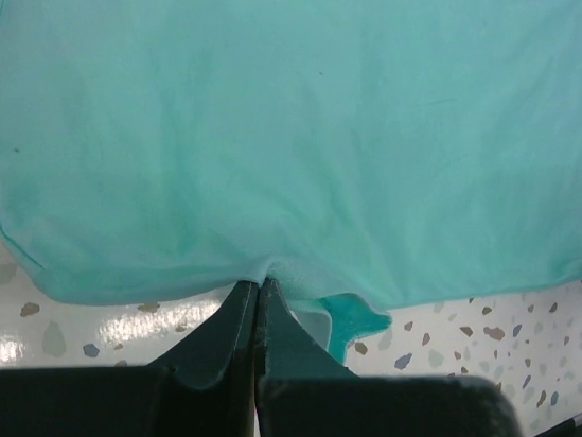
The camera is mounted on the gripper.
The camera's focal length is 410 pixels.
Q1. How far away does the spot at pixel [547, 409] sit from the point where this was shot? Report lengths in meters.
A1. 0.446 meters.

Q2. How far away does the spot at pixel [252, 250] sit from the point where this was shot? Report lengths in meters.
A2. 0.293 meters.

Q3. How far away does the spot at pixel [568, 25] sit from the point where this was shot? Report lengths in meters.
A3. 0.449 meters.

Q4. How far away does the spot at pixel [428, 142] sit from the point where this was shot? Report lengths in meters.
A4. 0.364 meters.

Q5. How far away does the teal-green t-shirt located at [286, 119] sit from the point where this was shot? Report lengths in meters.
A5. 0.302 meters.

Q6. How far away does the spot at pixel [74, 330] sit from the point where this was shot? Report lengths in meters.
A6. 0.243 meters.

